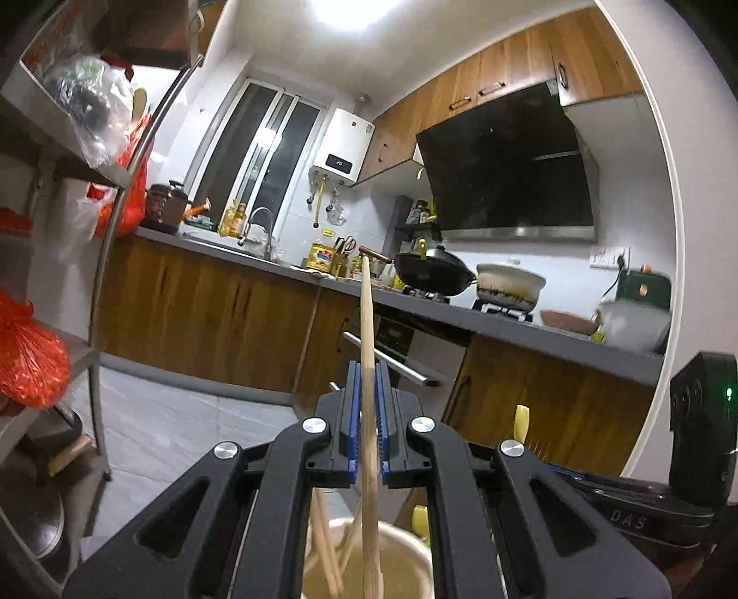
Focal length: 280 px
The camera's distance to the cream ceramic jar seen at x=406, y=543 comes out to 0.12 meters.
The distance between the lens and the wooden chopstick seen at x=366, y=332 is 0.14 meters.
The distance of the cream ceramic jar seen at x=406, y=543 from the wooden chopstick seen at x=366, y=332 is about 0.13 meters.
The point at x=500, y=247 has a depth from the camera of 1.23 meters.
